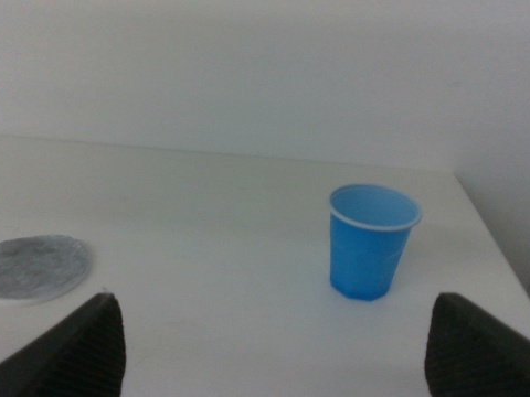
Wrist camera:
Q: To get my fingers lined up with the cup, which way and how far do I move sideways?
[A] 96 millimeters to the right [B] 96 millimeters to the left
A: A
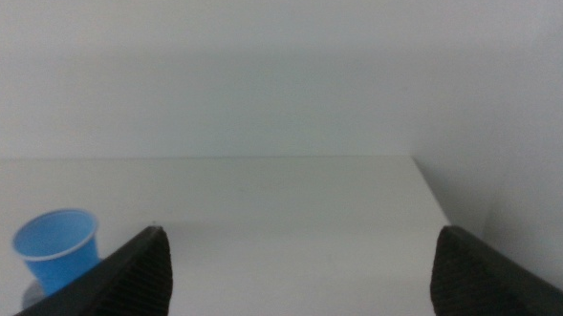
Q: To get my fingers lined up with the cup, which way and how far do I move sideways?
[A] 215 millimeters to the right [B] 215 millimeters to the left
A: B
